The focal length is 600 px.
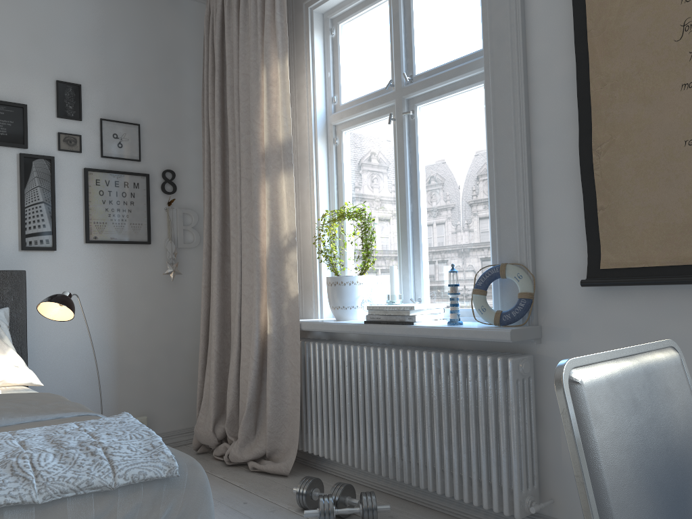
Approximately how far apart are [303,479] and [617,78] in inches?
74.2

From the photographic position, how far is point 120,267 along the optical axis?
11.2 ft

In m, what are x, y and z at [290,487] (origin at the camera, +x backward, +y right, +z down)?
(-2.75, -0.25, 1.00)

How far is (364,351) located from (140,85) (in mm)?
2153

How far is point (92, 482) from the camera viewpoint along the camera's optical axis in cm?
119

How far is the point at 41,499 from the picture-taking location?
1.13m

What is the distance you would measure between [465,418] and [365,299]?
0.73 m

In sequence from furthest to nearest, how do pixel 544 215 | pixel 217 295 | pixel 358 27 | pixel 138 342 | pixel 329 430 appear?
pixel 138 342
pixel 217 295
pixel 358 27
pixel 329 430
pixel 544 215

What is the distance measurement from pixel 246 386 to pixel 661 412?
2373mm

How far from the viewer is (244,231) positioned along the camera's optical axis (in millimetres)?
3119

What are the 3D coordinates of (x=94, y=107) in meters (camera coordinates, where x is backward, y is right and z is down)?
(-3.36, -1.41, -0.91)

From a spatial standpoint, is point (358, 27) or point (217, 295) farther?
point (217, 295)

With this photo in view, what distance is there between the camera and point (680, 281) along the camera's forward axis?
67.4 inches

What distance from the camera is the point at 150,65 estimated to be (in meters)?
3.58

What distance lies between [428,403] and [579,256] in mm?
793

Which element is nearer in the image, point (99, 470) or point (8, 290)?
point (99, 470)

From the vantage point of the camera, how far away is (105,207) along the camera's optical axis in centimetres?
337

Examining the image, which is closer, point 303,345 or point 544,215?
point 544,215

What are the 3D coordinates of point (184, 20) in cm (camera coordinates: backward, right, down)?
(-374, -101, -156)

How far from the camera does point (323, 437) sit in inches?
112

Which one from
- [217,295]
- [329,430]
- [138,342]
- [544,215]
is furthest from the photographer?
[138,342]

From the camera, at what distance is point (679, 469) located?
96 centimetres

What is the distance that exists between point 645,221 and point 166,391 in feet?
9.11
